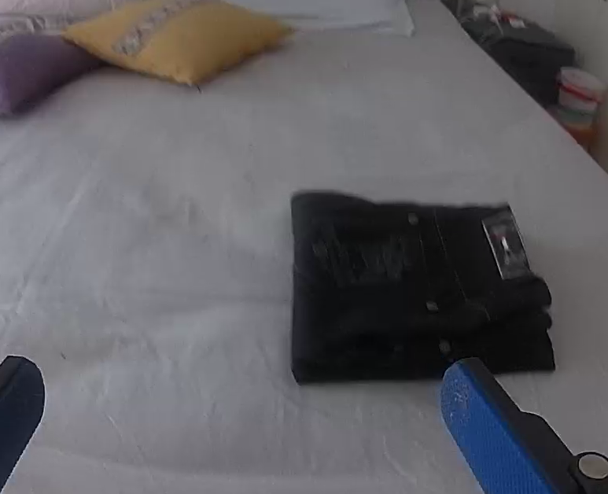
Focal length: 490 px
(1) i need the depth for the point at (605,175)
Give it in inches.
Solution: 30 in
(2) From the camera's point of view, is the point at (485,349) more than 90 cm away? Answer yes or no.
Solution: no
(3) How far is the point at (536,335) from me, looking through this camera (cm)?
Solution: 43 cm
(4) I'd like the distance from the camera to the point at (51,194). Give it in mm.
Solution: 620 mm
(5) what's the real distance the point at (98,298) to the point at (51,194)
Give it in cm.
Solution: 24 cm
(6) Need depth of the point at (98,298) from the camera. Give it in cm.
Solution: 47 cm
